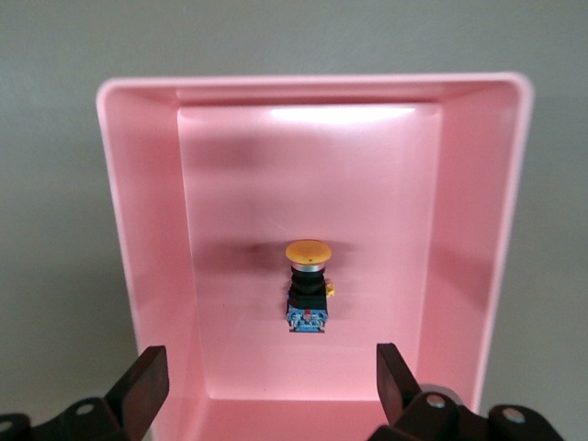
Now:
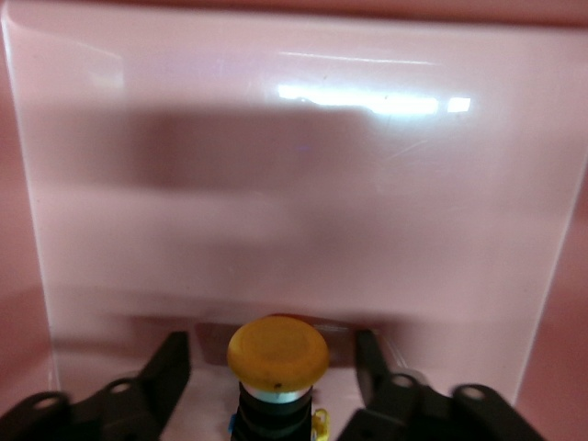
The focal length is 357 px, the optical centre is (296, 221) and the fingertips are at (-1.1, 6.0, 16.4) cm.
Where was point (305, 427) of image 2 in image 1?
[323, 287]
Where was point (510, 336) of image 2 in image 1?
[417, 249]
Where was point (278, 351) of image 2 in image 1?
[308, 249]
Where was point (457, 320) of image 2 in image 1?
[390, 240]
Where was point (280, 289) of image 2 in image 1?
[305, 227]
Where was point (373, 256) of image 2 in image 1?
[347, 208]
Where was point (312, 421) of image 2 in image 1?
[325, 285]
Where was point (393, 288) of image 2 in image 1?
[359, 224]
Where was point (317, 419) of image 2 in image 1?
[327, 284]
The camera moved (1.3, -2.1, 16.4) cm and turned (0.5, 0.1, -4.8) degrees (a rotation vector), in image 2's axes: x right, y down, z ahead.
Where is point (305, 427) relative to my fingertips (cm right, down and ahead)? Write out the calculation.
Match in image 1: (323, 287)
Lens distortion: small
Corrected for the turn = (323, 287) rotated by (-0.5, -0.1, 4.8) degrees = (317, 292)
Shift in y = 292 - 427 = -135 px
Pixels from centre = 292 - 221 = 71 px
Depth = (focal length * move down - pixels from centre * move ahead) / shift = (357 * (-2.1) - 71 * 16.4) / (-135) = (-749.7 - 1164.4) / (-135) = -1914.1 / (-135) = 14.2 cm
Right of the camera = (x - centre x) * depth / focal length = (305 - 296) * 14.2 / 357 = 0.4 cm
Down from the camera = (y - centre y) * depth / focal length = (427 - 221) * 14.2 / 357 = 8.2 cm
From the fingertips = (right, down, depth) - fingertips = (0.4, 8.2, 14.2) - (-1.1, 6.0, 16.4) = (1.5, 2.2, -2.2) cm
Between the fingers? no
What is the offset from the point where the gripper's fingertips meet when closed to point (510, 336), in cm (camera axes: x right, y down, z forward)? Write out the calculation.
Match in image 1: (417, 249)
Lens distortion: small
Corrected for the turn = (417, 249) rotated by (-0.5, -0.1, 4.8) degrees = (414, 262)
Shift in x = 414 - 510 = -96 px
Pixels from centre = 414 - 296 = 118 px
Depth = (focal length * move right - pixels from centre * move ahead) / shift = (357 * 1.3 - 118 * 16.4) / (-96) = (464.1 - 1935.2) / (-96) = -1471.1 / (-96) = 15.3 cm
Right of the camera ~ 9.3 cm
Down from the camera ~ 5.0 cm
From the fingertips = (right, down, depth) - fingertips = (9.3, 5.0, 15.3) - (-1.1, 6.0, 16.4) = (10.4, -1.0, -1.1) cm
Between the fingers? no
